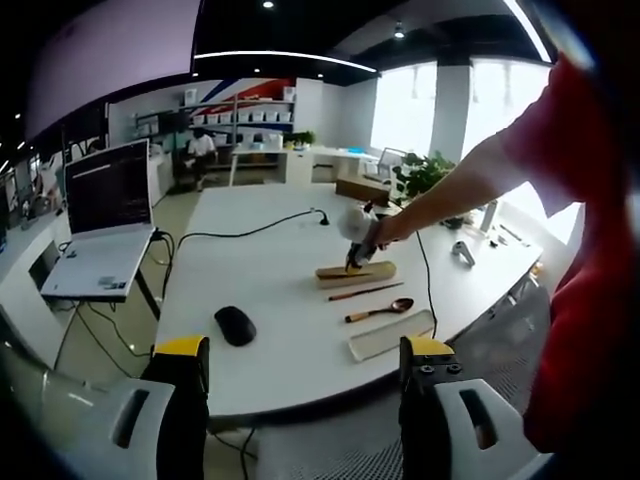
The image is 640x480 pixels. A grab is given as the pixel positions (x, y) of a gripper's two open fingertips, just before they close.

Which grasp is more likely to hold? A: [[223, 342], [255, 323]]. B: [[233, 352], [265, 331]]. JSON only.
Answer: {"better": "A", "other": "slips"}

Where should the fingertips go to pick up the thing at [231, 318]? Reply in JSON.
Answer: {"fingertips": [[218, 338], [250, 316]]}

